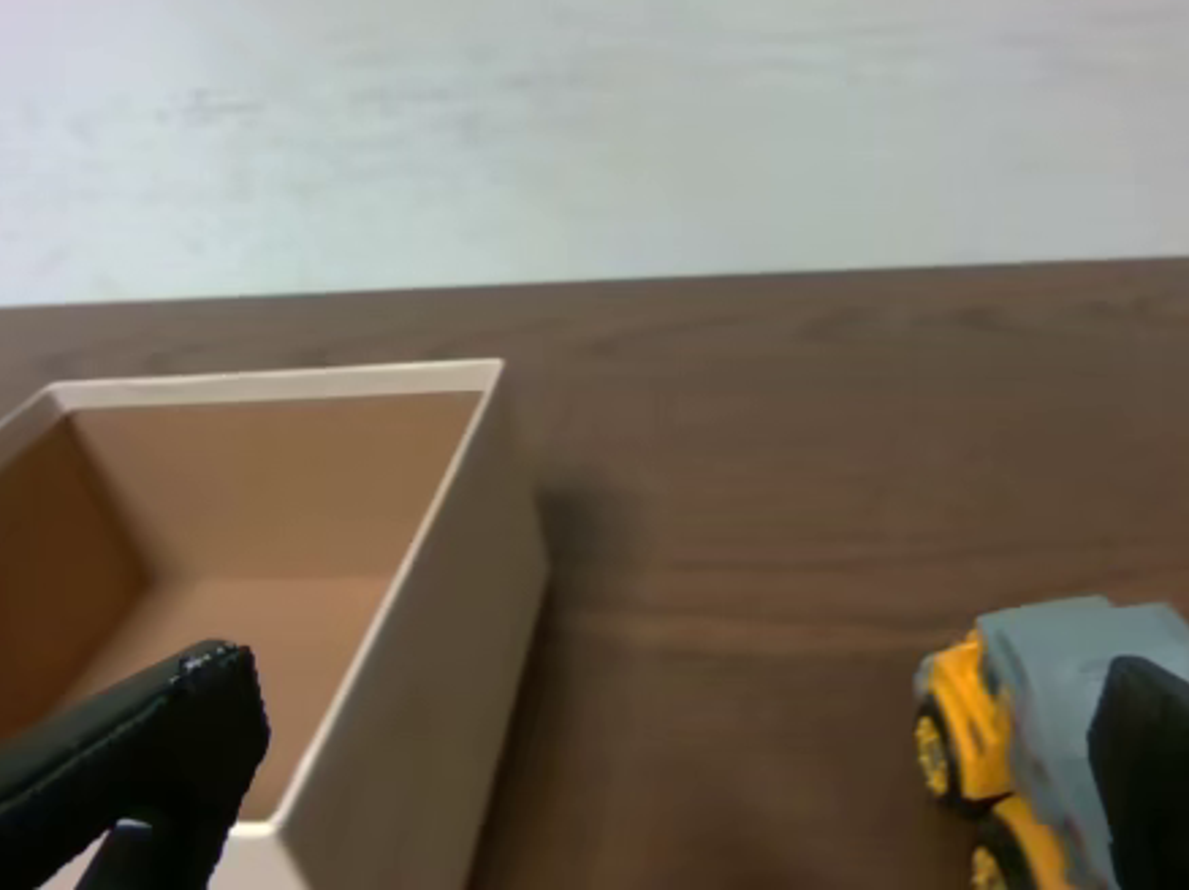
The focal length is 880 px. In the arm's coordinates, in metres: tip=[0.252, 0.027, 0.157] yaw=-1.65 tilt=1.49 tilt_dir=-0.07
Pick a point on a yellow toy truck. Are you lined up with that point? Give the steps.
Yellow toy truck: at (1008, 687)
Spot straight below the gripper: below the image
Error right in the image ~ 0.071 m
Error up in the image ~ 0.091 m
Image right, in the arm's axes = (cos(yaw), sin(yaw)) = (cos(-1.65), sin(-1.65)) = (-0.079, -0.997)
Image up, in the arm's axes = (-sin(yaw), cos(yaw)) = (0.997, -0.079)
Move = error right * image right + error up * image up = 0.071 * (-0.079, -0.997) + 0.091 * (0.997, -0.079) = (0.085, -0.078) m
Goal = tip + move = (0.252, 0.027) + (0.085, -0.078) = (0.337, -0.051) m
Distance to move = sqrt(0.085**2 + (-0.078)**2) = 0.115 m
Lined up (within 0.02 m)? 0.115 >= 0.02, so no
